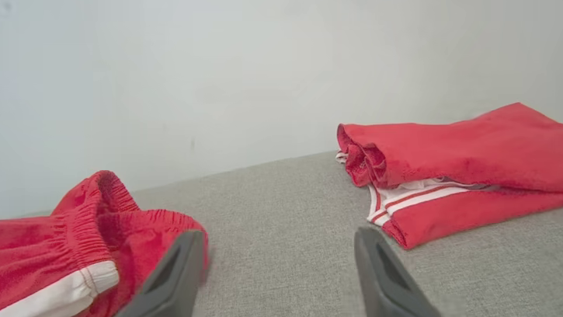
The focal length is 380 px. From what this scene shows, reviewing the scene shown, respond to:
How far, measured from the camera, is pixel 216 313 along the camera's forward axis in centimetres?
23.1

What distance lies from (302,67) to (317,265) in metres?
0.399

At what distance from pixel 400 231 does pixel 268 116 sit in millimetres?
391

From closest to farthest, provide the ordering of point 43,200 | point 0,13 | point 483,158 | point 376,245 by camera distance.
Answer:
point 376,245
point 483,158
point 0,13
point 43,200

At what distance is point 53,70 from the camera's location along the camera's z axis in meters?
0.591

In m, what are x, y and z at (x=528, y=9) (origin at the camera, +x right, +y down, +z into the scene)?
(0.358, -0.214, 0.575)

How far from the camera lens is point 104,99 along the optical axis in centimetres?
60.4

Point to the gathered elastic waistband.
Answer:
[105, 210]

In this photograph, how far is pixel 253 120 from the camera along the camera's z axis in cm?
62.0

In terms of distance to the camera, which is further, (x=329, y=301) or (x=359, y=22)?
(x=359, y=22)

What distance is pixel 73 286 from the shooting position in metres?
0.197

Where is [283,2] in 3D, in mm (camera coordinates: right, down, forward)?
(5, -211, 570)

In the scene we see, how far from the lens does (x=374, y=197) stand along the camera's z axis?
0.318 m

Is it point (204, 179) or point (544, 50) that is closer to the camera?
point (204, 179)

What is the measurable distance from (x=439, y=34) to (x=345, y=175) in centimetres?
32.8

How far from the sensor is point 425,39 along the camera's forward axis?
0.586 meters

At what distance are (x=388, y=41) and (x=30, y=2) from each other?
1.641 feet

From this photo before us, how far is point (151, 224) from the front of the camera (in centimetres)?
27.9
